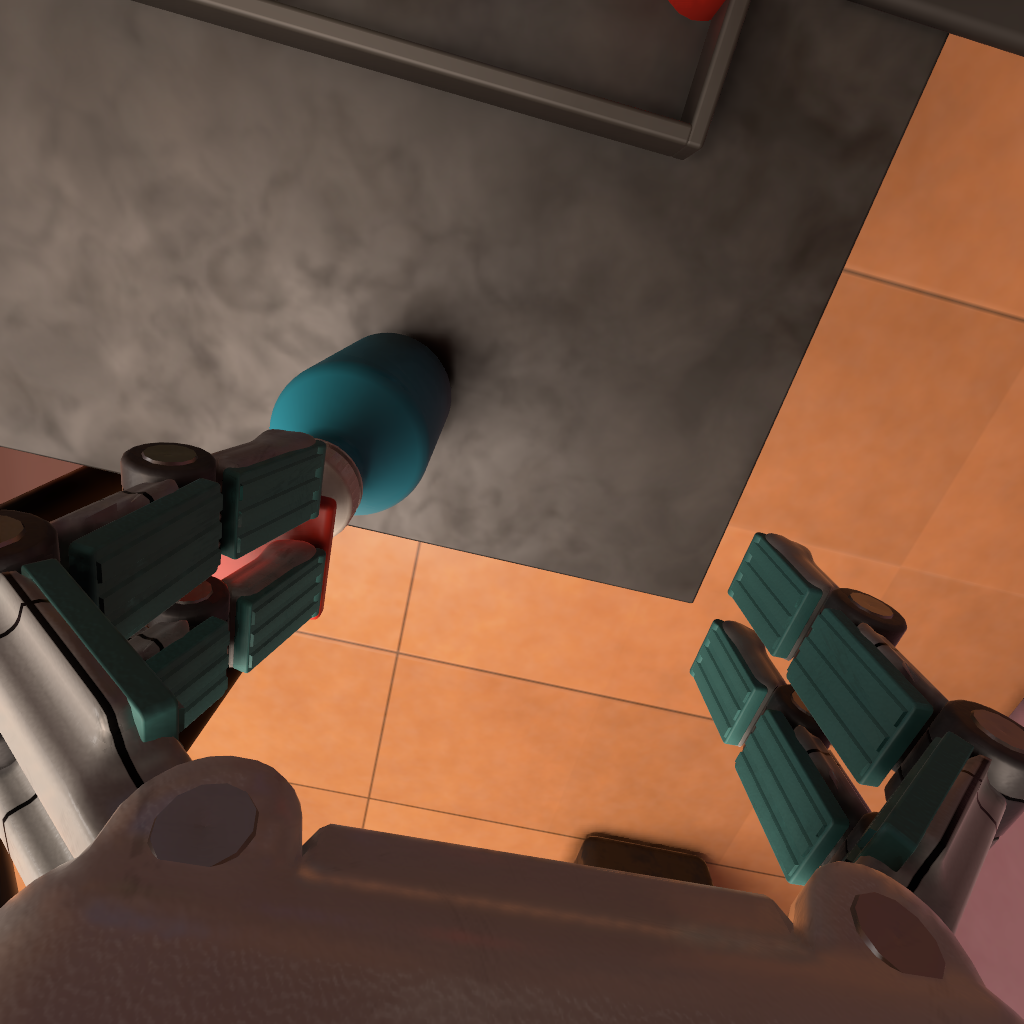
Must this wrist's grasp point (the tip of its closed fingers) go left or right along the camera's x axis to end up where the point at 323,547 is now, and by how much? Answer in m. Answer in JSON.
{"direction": "left", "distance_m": 0.047}

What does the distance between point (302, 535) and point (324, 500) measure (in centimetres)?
1.1

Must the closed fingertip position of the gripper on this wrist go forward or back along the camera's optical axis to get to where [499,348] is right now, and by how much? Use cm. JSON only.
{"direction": "forward", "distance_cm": 15.1}

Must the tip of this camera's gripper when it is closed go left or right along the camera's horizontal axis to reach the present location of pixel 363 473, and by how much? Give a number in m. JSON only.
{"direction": "left", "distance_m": 0.052}

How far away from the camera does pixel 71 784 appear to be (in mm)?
52

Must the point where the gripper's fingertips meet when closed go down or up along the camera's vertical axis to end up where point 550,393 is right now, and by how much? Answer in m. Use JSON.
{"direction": "up", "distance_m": 0.078}

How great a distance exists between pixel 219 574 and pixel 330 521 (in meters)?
0.034

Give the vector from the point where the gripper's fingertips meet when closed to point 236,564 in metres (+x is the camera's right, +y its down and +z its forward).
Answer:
(-0.070, 0.001, -0.005)

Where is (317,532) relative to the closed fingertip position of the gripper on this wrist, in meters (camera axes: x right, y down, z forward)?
(-0.048, -0.008, -0.009)

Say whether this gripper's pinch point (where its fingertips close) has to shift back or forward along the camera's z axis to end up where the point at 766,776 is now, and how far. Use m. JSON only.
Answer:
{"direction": "back", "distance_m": 0.028}

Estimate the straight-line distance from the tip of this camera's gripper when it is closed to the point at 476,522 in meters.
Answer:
0.195

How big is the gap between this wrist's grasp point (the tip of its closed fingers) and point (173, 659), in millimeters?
79

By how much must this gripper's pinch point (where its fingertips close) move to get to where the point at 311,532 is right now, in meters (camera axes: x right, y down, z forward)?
(-0.050, -0.008, -0.009)

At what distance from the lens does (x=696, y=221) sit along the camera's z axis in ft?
0.894

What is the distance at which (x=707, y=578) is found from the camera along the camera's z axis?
1328 mm

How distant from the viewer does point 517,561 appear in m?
0.352

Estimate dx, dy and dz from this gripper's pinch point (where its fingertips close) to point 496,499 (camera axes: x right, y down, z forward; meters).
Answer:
(-0.009, -0.020, 0.187)

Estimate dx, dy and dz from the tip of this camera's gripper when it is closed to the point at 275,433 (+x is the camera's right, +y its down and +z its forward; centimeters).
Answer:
(-5.1, -3.0, -2.6)

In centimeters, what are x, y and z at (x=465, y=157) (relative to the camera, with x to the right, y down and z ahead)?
(-2.2, -16.7, 26.4)
